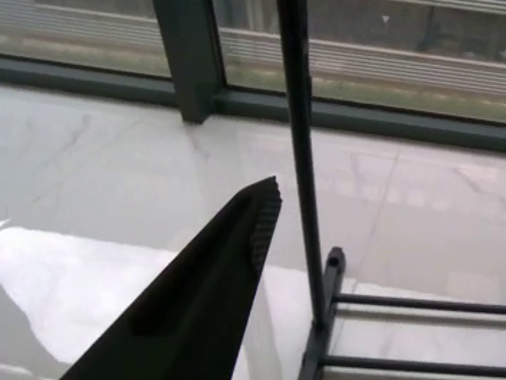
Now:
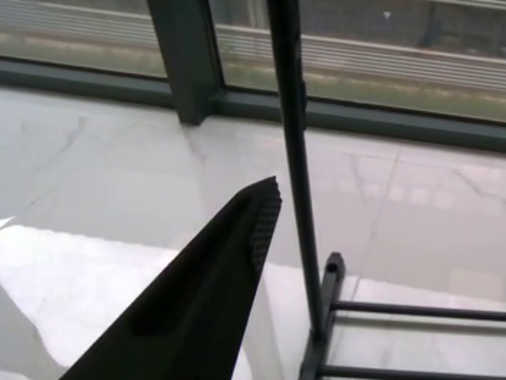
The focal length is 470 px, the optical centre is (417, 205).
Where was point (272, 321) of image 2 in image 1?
[271, 319]
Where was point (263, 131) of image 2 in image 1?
[265, 130]
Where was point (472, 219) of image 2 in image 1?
[470, 217]
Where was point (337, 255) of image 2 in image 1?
[338, 250]
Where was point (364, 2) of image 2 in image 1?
[365, 4]
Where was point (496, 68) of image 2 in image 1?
[494, 70]
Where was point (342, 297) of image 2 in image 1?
[343, 290]
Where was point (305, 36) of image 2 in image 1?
[307, 38]
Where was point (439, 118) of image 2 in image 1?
[438, 119]
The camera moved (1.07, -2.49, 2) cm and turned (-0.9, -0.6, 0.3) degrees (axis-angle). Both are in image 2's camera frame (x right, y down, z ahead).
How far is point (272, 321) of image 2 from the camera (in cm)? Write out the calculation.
Same point in image 1: (271, 319)
Lens distortion: small
Without the rotation = (271, 319) rotated by (0.9, 0.6, -0.3) degrees = (277, 312)
Disparity in y = 312 - 321 = -9 px, too small to triangulate
Depth ≈ 89.1 cm
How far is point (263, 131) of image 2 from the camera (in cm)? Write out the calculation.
Same point in image 1: (265, 130)
Lens distortion: small
Without the rotation = (265, 130) rotated by (0.9, 0.6, -0.3) degrees = (270, 123)
Disparity in y = 123 - 131 = -8 px, too small to triangulate
Depth ≈ 137.2 cm
